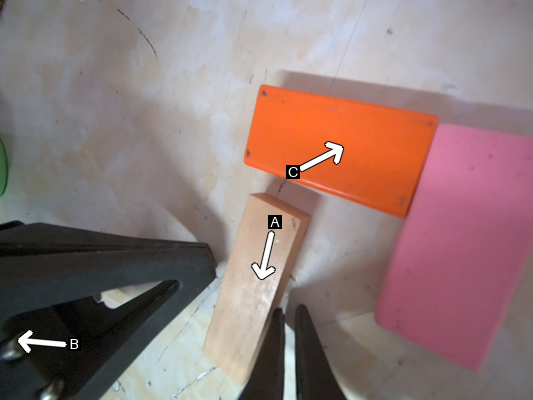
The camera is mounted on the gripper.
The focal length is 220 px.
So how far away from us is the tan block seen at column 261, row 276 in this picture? ~0.090 meters
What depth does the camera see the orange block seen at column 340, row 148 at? ~0.071 meters
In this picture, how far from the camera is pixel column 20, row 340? ~0.081 meters
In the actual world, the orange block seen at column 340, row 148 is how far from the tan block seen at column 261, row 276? ~0.054 meters
